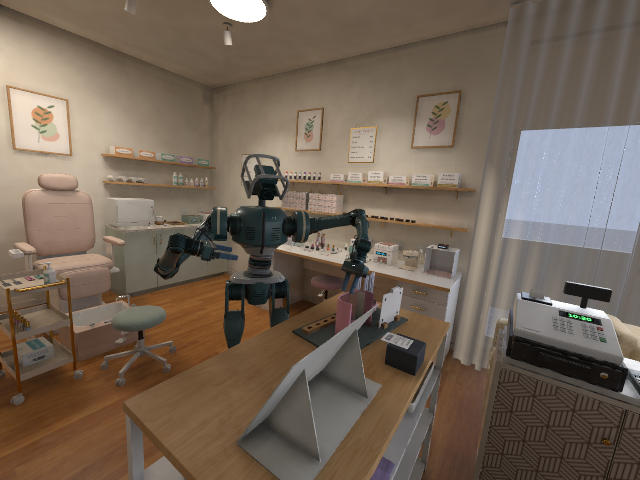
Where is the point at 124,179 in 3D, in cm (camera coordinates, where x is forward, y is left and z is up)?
(348.9, 242.4, 75.0)

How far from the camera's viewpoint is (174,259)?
44.55 inches

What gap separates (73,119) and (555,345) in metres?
4.567

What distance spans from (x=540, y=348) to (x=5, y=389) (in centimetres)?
314.9

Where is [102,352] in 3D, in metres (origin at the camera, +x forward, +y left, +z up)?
(2.339, 1.807, -0.935)

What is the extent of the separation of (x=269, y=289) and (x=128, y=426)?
3.014 feet

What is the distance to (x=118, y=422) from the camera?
1699mm

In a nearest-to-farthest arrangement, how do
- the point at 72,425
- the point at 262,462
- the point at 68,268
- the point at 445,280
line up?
the point at 262,462, the point at 72,425, the point at 445,280, the point at 68,268

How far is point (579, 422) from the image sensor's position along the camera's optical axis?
1.094 metres

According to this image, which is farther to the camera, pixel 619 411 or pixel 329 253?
pixel 329 253

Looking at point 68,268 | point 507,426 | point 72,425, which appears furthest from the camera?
point 68,268

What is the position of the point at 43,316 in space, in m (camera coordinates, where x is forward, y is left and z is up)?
(2.041, 2.005, -0.555)

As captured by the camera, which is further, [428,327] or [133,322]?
[133,322]

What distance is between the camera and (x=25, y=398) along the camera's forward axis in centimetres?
182.7

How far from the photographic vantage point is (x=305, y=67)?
3.456 m

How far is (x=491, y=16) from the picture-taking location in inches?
89.58

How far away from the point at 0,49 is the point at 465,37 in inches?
168.88

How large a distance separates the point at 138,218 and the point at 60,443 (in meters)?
2.557

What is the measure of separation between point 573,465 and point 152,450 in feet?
6.511

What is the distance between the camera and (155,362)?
2.283 metres

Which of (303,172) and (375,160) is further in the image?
(303,172)

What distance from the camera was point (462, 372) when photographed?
244.9 centimetres

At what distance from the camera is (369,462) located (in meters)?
0.639
